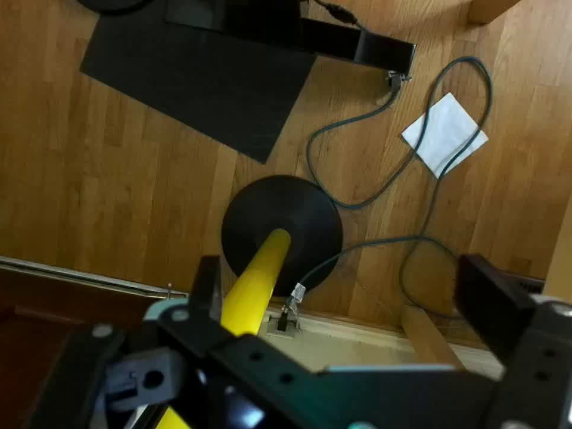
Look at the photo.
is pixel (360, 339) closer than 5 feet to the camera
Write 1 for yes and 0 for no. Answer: 1
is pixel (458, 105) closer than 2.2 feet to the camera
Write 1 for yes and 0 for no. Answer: 0
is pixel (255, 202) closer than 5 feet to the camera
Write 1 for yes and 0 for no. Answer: 1
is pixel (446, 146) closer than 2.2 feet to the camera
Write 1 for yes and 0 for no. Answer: 0
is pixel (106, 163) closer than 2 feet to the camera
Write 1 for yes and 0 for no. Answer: 0
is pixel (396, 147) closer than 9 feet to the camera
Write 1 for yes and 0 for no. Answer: 1
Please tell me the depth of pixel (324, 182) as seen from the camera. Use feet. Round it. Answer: 4 feet
